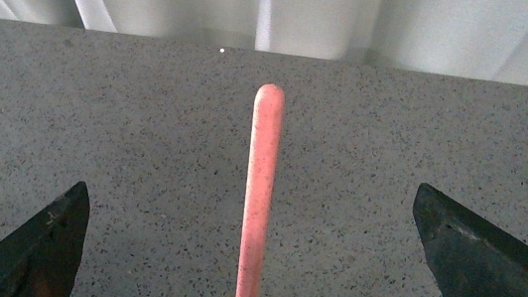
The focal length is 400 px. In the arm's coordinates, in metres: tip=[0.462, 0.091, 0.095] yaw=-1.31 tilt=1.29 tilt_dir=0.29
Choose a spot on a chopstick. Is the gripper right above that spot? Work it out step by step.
Chopstick: pixel (257, 209)
Where the gripper would land: (244, 219)
Error right in the picture ≈ 0.004 m
Error up in the picture ≈ 0.002 m
Picture right, in the arm's axes = (cos(yaw), sin(yaw)) = (cos(-1.31), sin(-1.31)) = (0.258, -0.966)
Picture up, in the arm's axes = (-sin(yaw), cos(yaw)) = (0.966, 0.258)
Move = error right × picture right + error up × picture up = 0.004 × (0.258, -0.966) + 0.002 × (0.966, 0.258) = (0.003, -0.003) m
Target = tip + move = (0.462, 0.091) + (0.003, -0.003) = (0.465, 0.088) m
Length of the move = √(0.003² + (-0.003)²) = 0.004 m
Lined up (within 0.02 m)? 0.004 < 0.02, so yes
